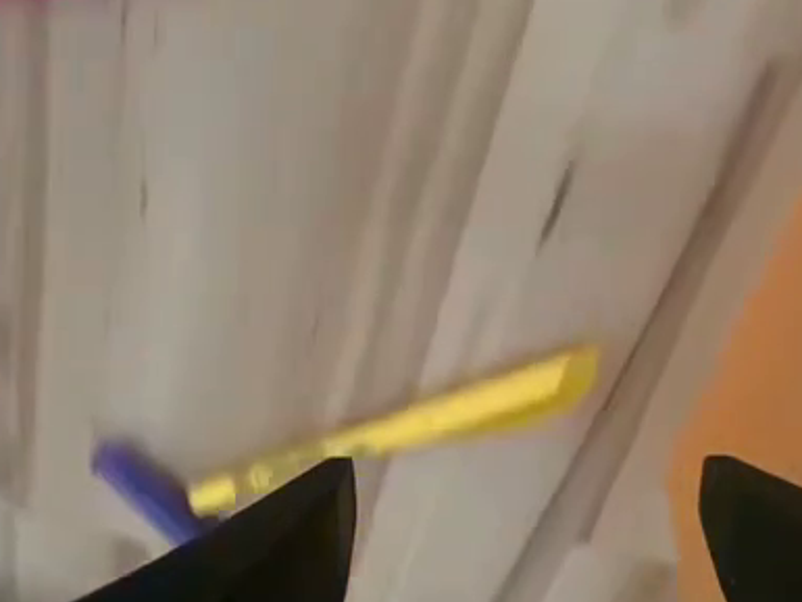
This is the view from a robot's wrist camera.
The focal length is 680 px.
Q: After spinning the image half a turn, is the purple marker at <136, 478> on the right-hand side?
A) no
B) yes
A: B
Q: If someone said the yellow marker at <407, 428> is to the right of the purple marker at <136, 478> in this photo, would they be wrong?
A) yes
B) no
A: B
